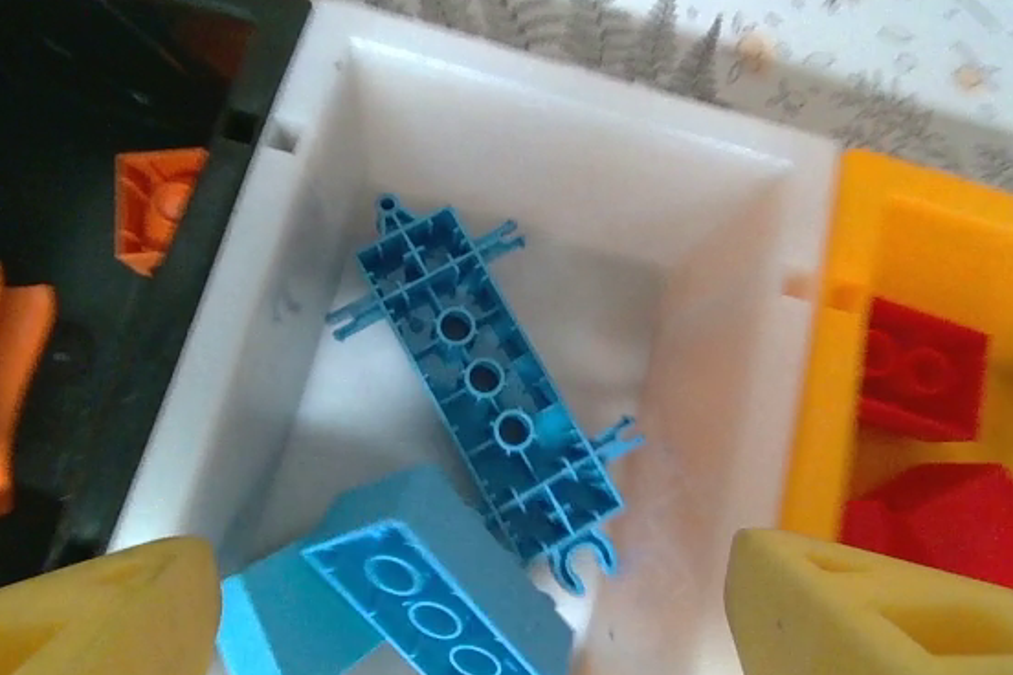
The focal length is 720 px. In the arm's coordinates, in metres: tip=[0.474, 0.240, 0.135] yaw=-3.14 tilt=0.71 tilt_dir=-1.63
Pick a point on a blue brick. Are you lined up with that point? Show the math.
Blue brick: pixel (441, 617)
Where the gripper would land if it went straight down: (454, 537)
Error right in the image ~ -0.003 m
Error up in the image ~ -0.018 m
Image right, in the arm's axes = (cos(yaw), sin(yaw)) = (cos(-3.14), sin(-3.14)) = (-1.000, -0.002)
Image up, in the arm's axes = (-sin(yaw), cos(yaw)) = (0.002, -1.000)
Move = error right * image right + error up * image up = -0.003 * (-1.000, -0.002) + (-0.018) * (0.002, -1.000) = (0.003, 0.018) m
New position = tip + move = (0.474, 0.240) + (0.003, 0.018) = (0.477, 0.258) m
Length of the move = sqrt(0.003**2 + 0.018**2) = 0.018 m
Lined up (within 0.02 m)? 0.018 < 0.02, so yes
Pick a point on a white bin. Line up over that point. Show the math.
White bin: pixel (734, 314)
Where the gripper would land if it went straight down: (454, 537)
Error right in the image ~ 0.063 m
Error up in the image ~ 0.047 m
Image right, in the arm's axes = (cos(yaw), sin(yaw)) = (cos(-3.14), sin(-3.14)) = (-1.000, -0.002)
Image up, in the arm's axes = (-sin(yaw), cos(yaw)) = (0.002, -1.000)
Move = error right * image right + error up * image up = 0.063 * (-1.000, -0.002) + 0.047 * (0.002, -1.000) = (-0.063, -0.047) m
New position = tip + move = (0.474, 0.240) + (-0.063, -0.047) = (0.411, 0.193) m
Length of the move = sqrt((-0.063)**2 + (-0.047)**2) = 0.079 m
Lined up already (within 0.02 m)? 0.079 >= 0.02, so no
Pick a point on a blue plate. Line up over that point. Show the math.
Blue plate: pixel (487, 378)
Where the gripper would land if it went straight down: (454, 537)
Error right in the image ~ 0.010 m
Error up in the image ~ 0.039 m
Image right, in the arm's axes = (cos(yaw), sin(yaw)) = (cos(-3.14), sin(-3.14)) = (-1.000, -0.002)
Image up, in the arm's axes = (-sin(yaw), cos(yaw)) = (0.002, -1.000)
Move = error right * image right + error up * image up = 0.010 * (-1.000, -0.002) + 0.039 * (0.002, -1.000) = (-0.010, -0.039) m
New position = tip + move = (0.474, 0.240) + (-0.010, -0.039) = (0.464, 0.201) m
Length of the move = sqrt((-0.010)**2 + (-0.039)**2) = 0.040 m
Lined up already (within 0.02 m)? 0.040 >= 0.02, so no
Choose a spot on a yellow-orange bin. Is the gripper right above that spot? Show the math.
Yellow-orange bin: pixel (826, 351)
Where the gripper would land if it went straight down: (454, 537)
Error right in the image ~ 0.074 m
Error up in the image ~ 0.035 m
Image right, in the arm's axes = (cos(yaw), sin(yaw)) = (cos(-3.14), sin(-3.14)) = (-1.000, -0.002)
Image up, in the arm's axes = (-sin(yaw), cos(yaw)) = (0.002, -1.000)
Move = error right * image right + error up * image up = 0.074 * (-1.000, -0.002) + 0.035 * (0.002, -1.000) = (-0.074, -0.035) m
New position = tip + move = (0.474, 0.240) + (-0.074, -0.035) = (0.400, 0.205) m
Length of the move = sqrt((-0.074)**2 + (-0.035)**2) = 0.082 m
Lined up (within 0.02 m)? 0.082 >= 0.02, so no
